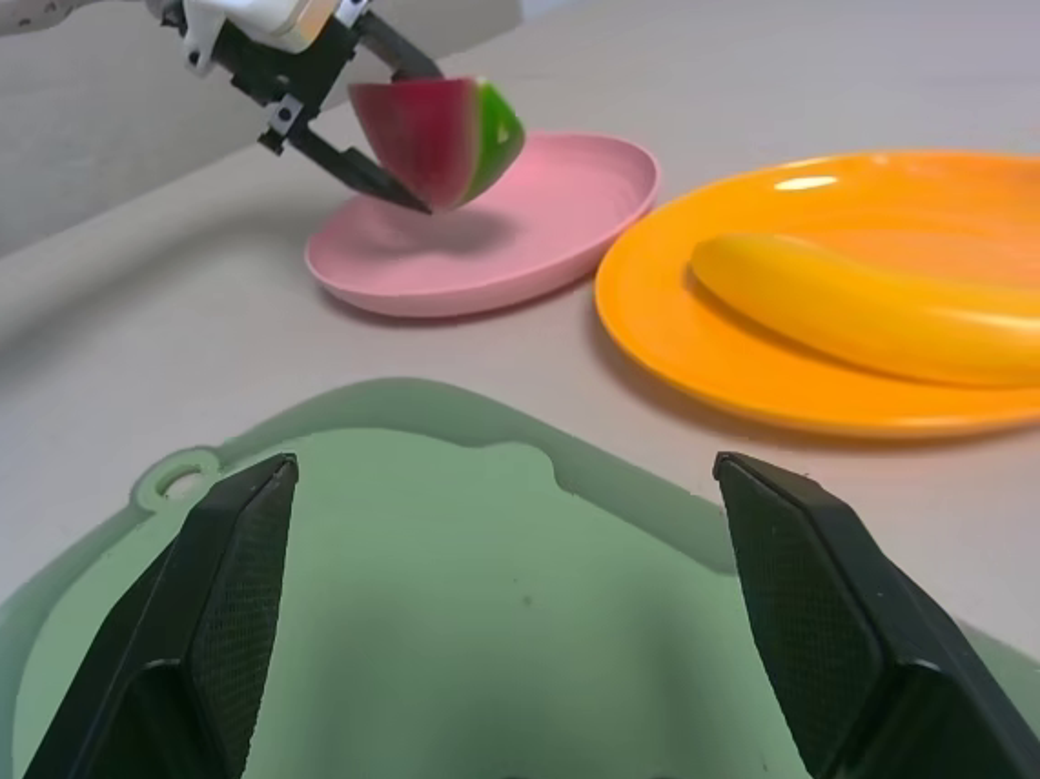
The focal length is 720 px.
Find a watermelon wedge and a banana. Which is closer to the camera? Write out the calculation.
Watermelon wedge: pixel (447, 135), depth ≈ 32.5 cm
Banana: pixel (907, 326), depth ≈ 23.5 cm
Depths: 23.5 < 32.5
Answer: banana
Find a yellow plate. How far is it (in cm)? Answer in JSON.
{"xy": [937, 213], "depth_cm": 31.1}
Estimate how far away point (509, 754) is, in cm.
17.9
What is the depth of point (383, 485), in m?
0.267
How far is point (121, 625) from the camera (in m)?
0.083
